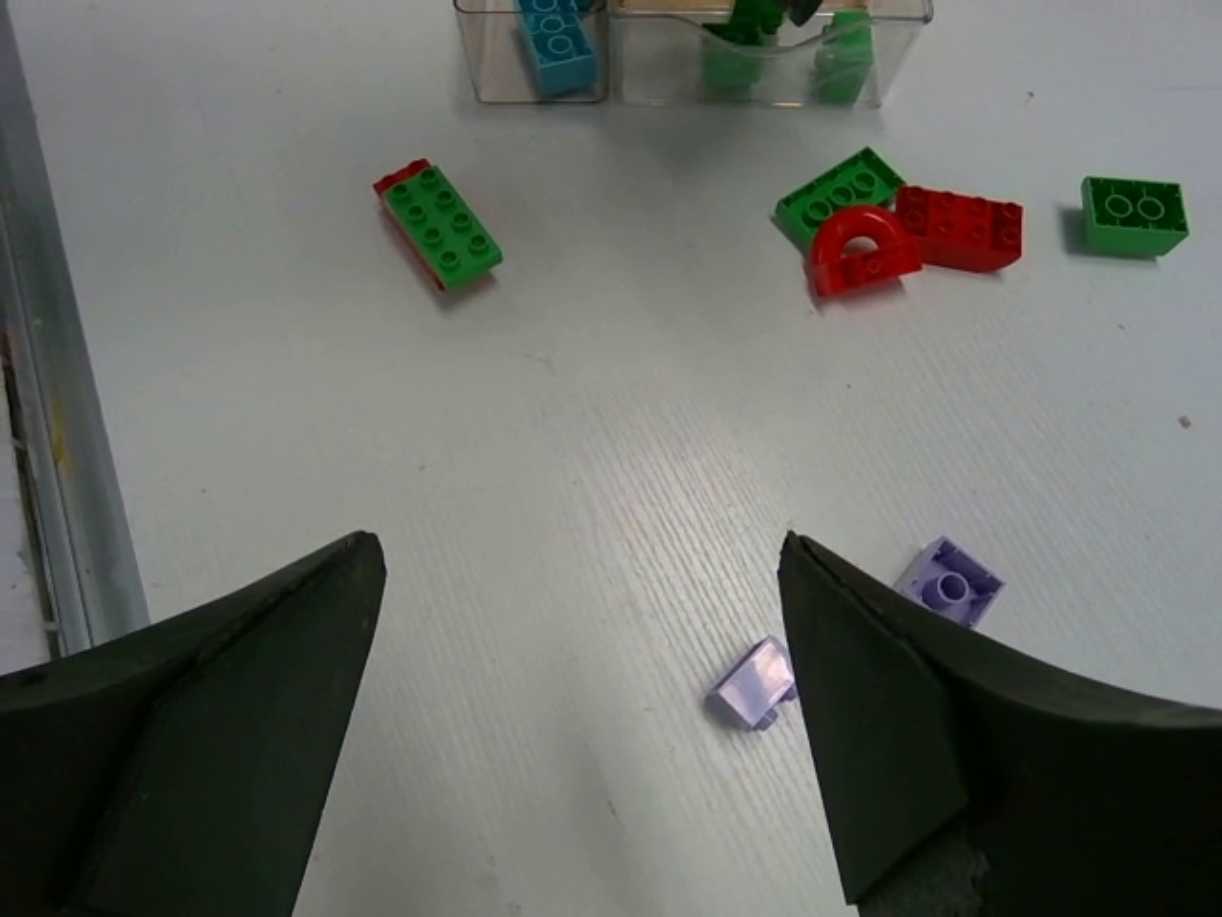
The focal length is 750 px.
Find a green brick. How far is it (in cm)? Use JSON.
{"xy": [1135, 218], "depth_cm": 37.9}
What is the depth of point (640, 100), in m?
0.422
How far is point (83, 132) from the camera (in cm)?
42.0
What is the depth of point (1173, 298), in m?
0.382
